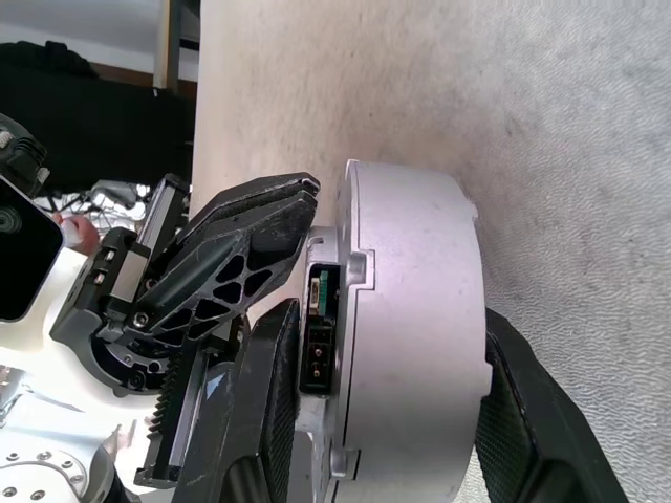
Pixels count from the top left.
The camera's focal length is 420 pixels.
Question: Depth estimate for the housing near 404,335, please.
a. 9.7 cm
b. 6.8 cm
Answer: b.

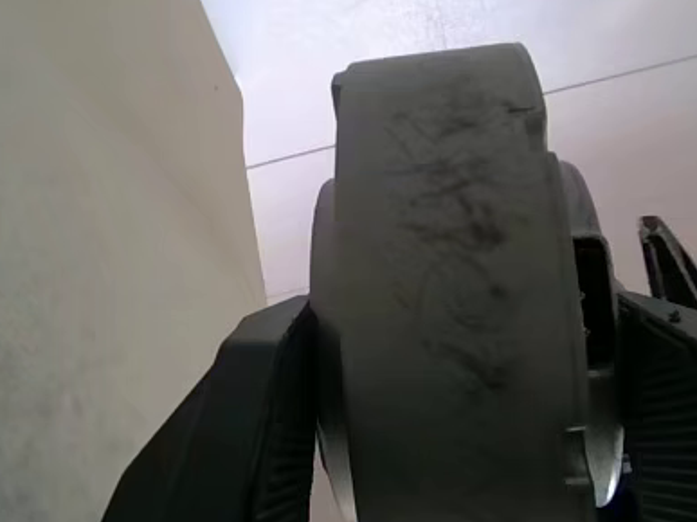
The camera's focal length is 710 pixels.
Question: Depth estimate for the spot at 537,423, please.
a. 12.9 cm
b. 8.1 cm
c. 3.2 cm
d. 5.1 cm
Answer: b.

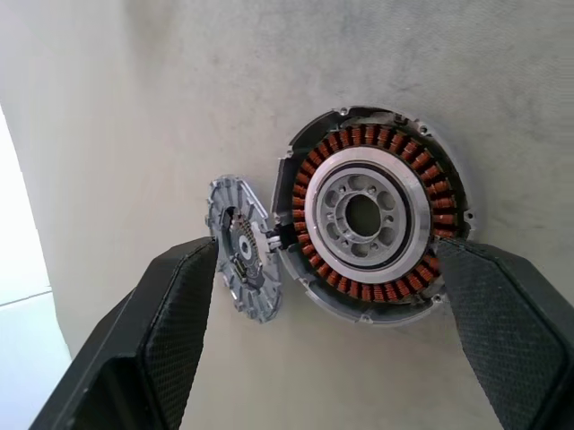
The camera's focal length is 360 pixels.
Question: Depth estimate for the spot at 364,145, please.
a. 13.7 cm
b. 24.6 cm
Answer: a.

